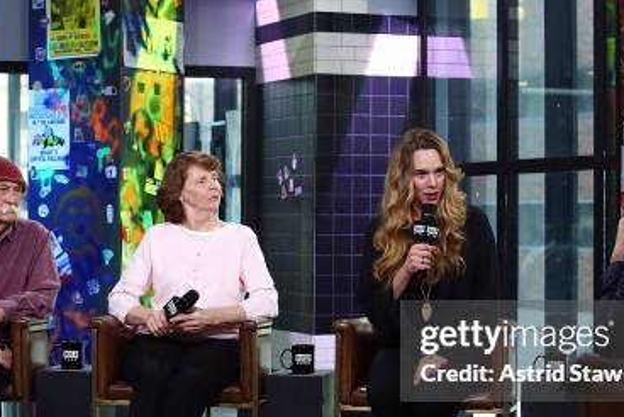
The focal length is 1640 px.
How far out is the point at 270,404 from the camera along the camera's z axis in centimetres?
588

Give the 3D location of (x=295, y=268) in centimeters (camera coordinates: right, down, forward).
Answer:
(-8, 31, 842)

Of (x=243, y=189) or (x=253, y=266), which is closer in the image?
(x=253, y=266)

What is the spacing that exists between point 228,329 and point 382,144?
104 inches

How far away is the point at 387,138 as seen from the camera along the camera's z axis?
8360 mm

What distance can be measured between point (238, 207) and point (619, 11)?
3.34 metres

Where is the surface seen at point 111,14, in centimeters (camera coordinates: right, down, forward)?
(-98, -95, 808)

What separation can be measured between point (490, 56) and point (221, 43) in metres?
1.56

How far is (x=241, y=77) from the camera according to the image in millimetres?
8816

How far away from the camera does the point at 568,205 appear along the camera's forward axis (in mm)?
7356

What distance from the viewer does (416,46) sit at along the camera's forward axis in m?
8.42

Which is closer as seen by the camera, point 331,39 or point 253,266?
point 253,266

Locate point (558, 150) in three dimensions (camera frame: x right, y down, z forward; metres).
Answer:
(1.11, -0.26, 7.44)

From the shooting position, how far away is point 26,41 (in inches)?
336

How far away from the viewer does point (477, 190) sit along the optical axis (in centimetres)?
808

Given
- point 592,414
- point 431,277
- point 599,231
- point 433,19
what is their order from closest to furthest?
point 592,414, point 431,277, point 599,231, point 433,19

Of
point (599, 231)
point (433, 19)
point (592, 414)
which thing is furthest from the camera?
point (433, 19)

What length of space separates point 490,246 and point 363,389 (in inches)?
26.6

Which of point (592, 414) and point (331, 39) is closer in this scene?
point (592, 414)

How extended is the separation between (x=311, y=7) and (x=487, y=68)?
943 mm

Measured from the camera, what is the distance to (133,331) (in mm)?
6042

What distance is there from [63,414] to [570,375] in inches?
87.4

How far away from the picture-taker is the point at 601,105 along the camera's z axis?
709cm
